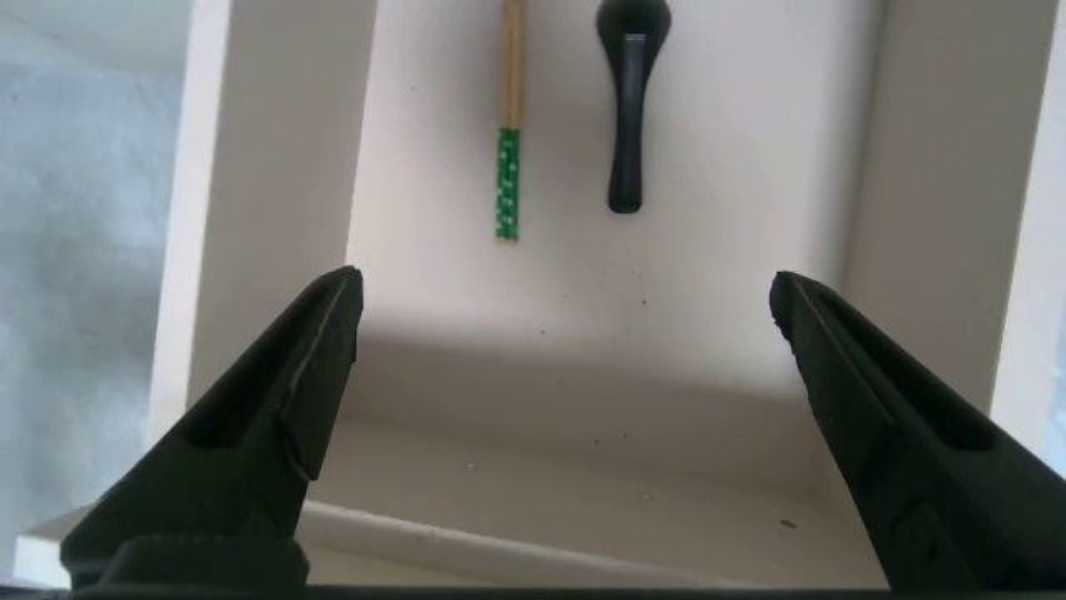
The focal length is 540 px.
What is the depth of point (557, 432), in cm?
35.7
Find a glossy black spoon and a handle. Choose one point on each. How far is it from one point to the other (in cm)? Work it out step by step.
Glossy black spoon: at (638, 49), depth ≈ 33.9 cm
Handle: at (623, 197), depth ≈ 34.8 cm
Offset across the image ≈ 9.2 cm
Depth offset = 34.8 − 33.9 = 0.9 cm
Straight-line distance = √(offset across the image² + depth offset²) = √(9.2² + 0.9²) = 9.2 cm
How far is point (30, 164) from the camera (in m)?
0.826
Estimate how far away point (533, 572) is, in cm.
22.2
